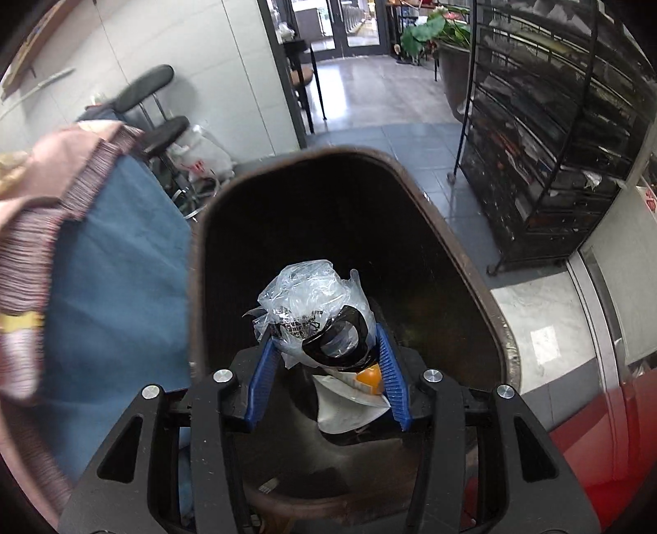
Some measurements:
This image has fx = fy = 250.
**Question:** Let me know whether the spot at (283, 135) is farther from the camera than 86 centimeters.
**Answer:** Yes.

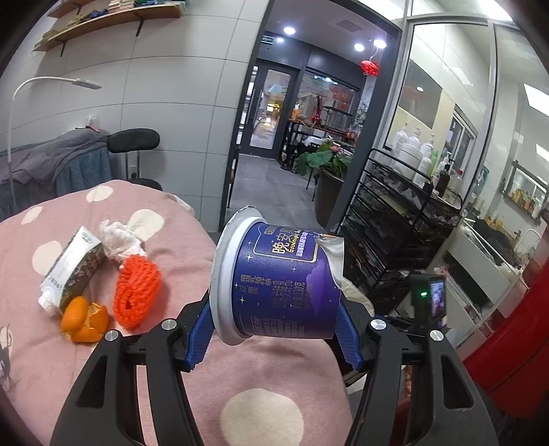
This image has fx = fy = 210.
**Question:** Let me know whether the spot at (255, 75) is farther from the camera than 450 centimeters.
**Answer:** No.

